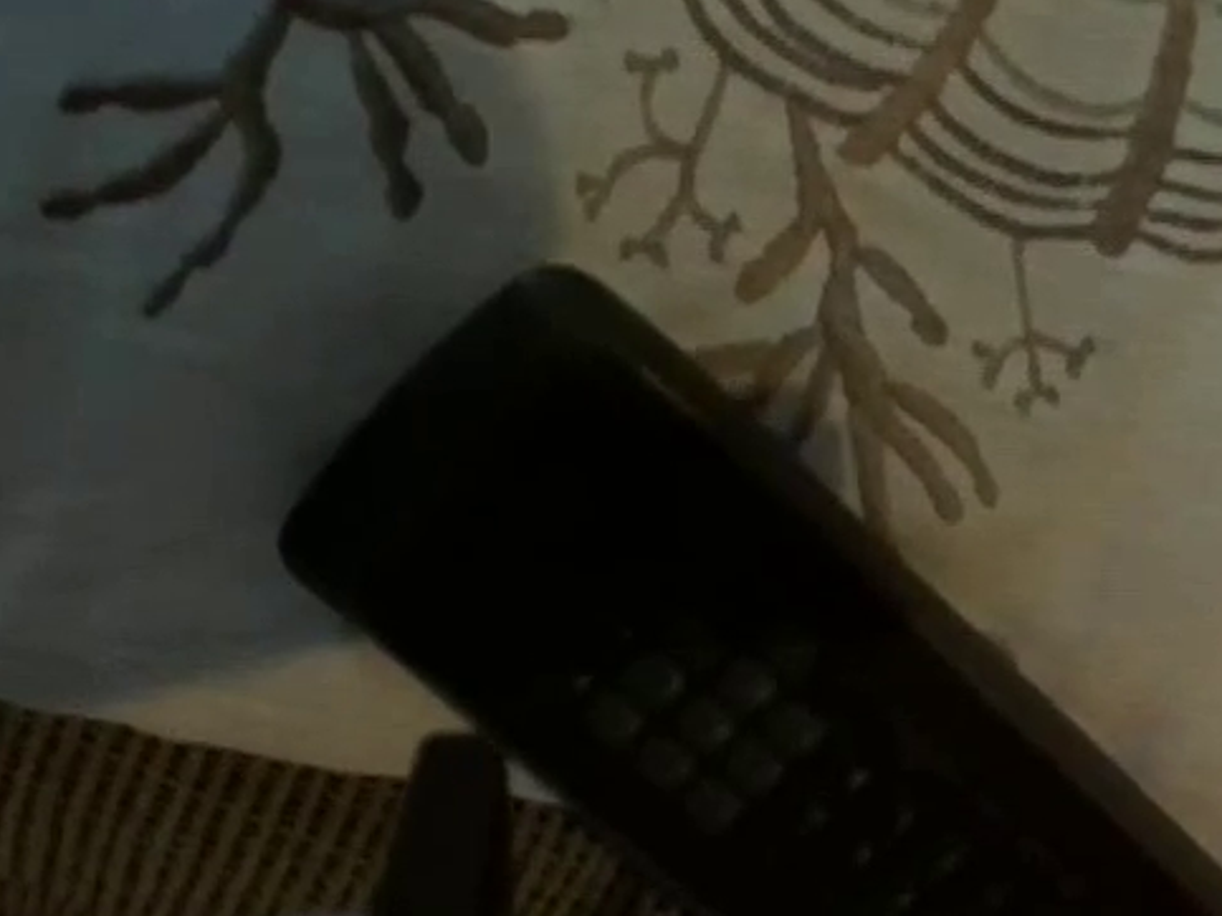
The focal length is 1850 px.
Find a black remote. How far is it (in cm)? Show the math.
Pixel: (583, 545)
Opposite edges: (696, 905), (948, 604)
Size in the image = √((948 - 696)² + (905 - 604)²) = 393 px
Real size ≈ 5.2 cm
Distance from the camera = focal length × real size / size in the image = 1850 × 5.2 / 393 = 24.5 cm
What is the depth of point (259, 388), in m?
0.23
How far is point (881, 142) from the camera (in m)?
0.24
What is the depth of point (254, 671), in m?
0.24
